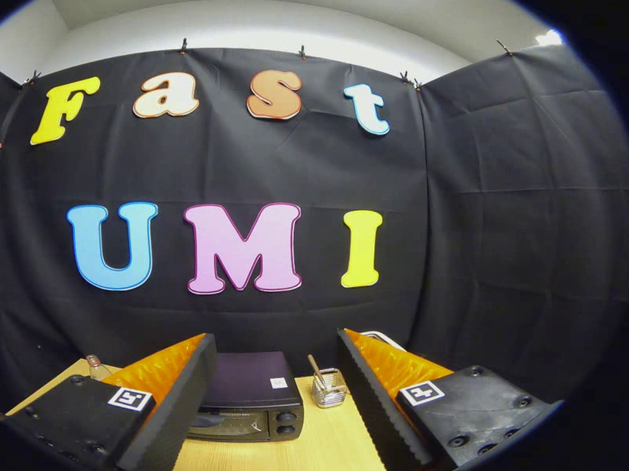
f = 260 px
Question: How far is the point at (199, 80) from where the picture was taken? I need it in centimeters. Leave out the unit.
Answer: 70.0

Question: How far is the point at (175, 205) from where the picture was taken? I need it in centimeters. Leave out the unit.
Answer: 69.5

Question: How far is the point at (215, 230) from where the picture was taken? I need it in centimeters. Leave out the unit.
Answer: 73.9

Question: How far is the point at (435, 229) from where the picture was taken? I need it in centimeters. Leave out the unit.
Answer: 100.2

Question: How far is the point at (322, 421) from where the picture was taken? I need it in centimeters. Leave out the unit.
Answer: 48.3

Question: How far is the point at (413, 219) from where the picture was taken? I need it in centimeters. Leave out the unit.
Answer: 100.4

